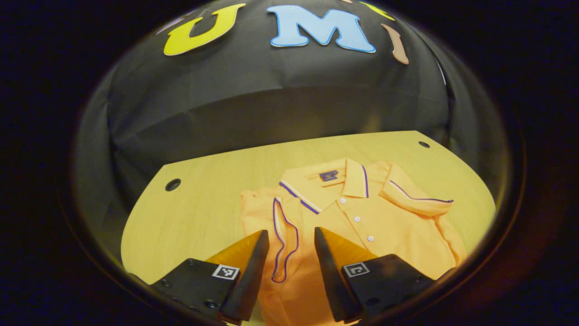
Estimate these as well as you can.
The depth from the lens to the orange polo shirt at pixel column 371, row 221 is 179 mm.
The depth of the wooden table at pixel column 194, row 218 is 213 mm.
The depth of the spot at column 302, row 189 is 252 mm.
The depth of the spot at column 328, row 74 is 364 mm.
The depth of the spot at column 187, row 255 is 141 mm.
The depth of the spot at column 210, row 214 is 221 mm.
